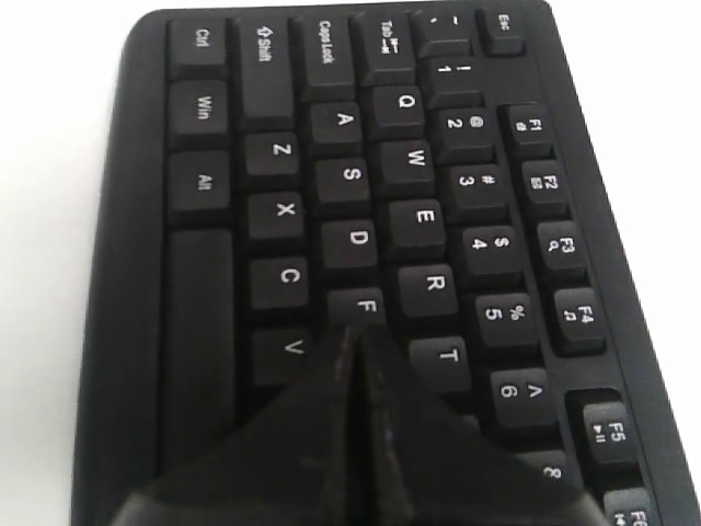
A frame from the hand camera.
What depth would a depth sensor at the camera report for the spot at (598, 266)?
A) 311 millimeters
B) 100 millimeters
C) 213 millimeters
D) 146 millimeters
D)
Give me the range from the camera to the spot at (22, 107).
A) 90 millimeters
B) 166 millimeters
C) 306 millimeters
B)
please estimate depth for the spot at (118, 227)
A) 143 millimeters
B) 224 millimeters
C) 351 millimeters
A)
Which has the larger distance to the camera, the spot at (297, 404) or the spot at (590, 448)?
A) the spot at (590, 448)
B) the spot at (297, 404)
A)
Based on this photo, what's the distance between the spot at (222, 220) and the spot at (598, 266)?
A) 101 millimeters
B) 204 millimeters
A)
